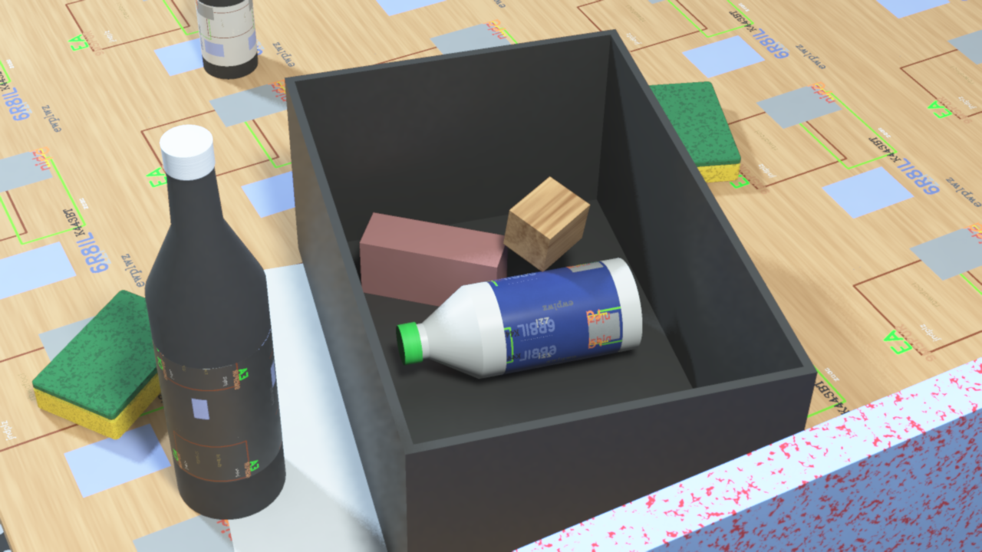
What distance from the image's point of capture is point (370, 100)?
124.2cm

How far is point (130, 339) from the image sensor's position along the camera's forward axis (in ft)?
3.971

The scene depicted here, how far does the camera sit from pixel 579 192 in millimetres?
1366

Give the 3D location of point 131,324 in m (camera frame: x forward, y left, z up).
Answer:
(1.221, 0.268, -0.036)

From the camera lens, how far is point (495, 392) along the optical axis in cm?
121.3

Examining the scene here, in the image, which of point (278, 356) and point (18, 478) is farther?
point (278, 356)

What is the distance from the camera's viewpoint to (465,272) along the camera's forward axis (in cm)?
124.8

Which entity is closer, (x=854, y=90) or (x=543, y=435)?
(x=543, y=435)

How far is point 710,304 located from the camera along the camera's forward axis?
115.0cm

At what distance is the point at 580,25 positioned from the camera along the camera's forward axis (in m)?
1.570

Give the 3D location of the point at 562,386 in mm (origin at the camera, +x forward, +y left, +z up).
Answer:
(1219, -53, -83)

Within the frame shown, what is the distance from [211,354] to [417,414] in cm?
22.4

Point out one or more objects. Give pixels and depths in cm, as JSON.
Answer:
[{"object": "block", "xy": [545, 224], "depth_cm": 119.6}]

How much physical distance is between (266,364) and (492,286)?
0.211m

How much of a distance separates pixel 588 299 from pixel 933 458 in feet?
1.975

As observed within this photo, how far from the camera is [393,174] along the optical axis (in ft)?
4.257

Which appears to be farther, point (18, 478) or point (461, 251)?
point (461, 251)

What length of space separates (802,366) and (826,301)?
0.299 meters
